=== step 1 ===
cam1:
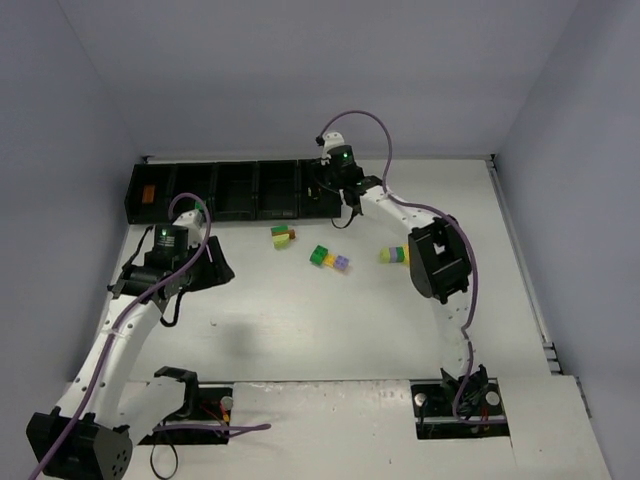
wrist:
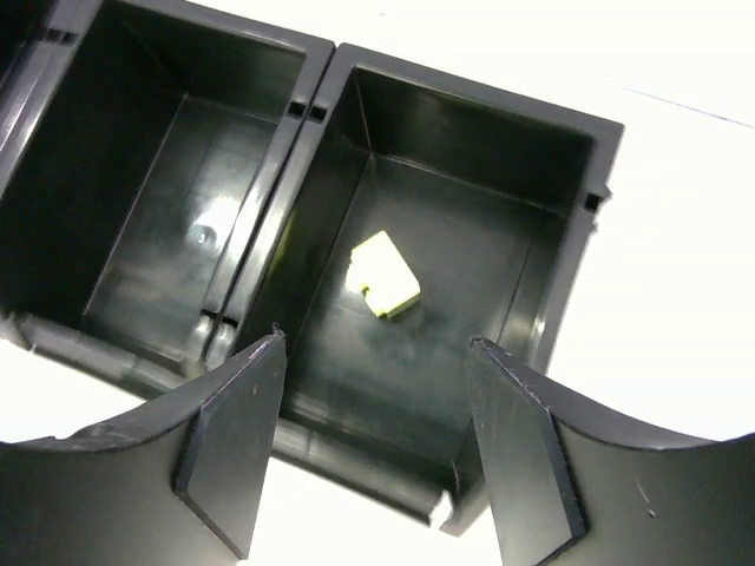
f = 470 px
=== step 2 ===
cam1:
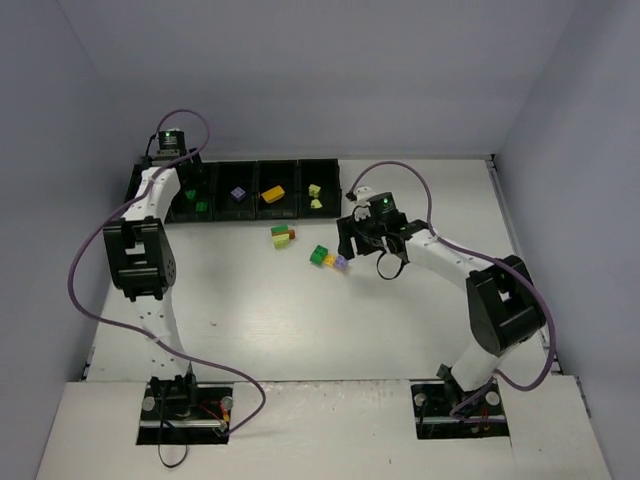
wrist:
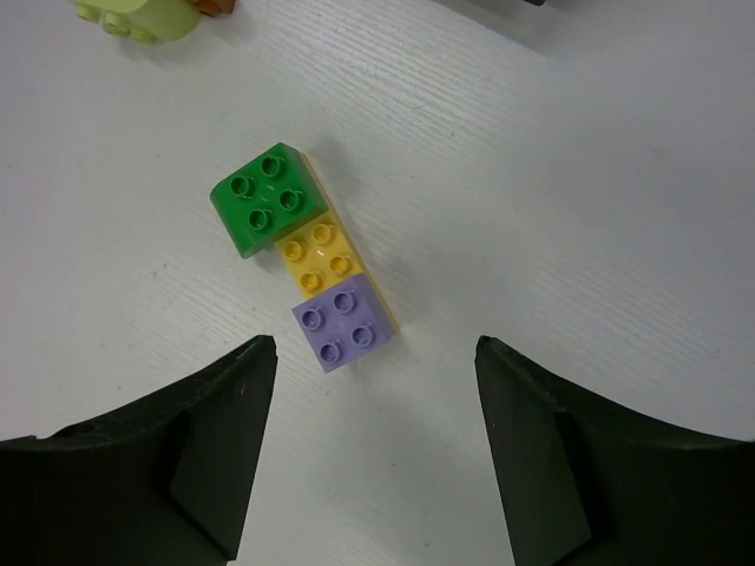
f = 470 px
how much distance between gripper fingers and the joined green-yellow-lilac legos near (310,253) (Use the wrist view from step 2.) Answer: 7.9 centimetres
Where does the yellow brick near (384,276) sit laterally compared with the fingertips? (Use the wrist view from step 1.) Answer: right: 0.4 centimetres
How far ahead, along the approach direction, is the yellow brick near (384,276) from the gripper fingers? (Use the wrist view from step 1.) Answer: 6.1 centimetres
